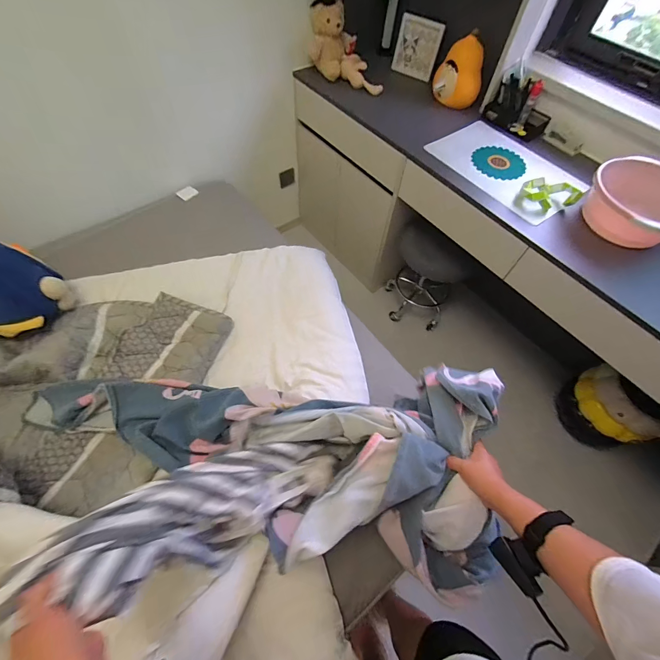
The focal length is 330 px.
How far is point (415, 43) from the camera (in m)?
1.24
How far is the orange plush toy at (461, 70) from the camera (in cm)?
111.8
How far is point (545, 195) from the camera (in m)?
0.90
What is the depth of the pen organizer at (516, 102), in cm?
109.8
